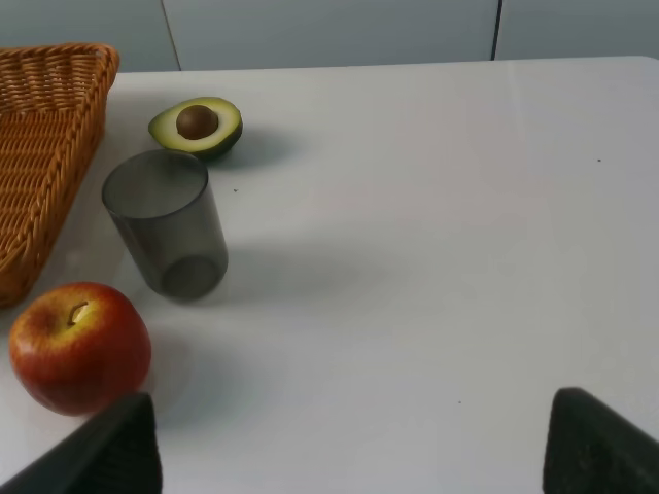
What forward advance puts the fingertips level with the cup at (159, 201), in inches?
11.8 inches
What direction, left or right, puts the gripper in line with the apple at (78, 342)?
left
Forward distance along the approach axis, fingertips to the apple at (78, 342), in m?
0.218 meters
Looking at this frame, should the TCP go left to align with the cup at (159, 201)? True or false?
true
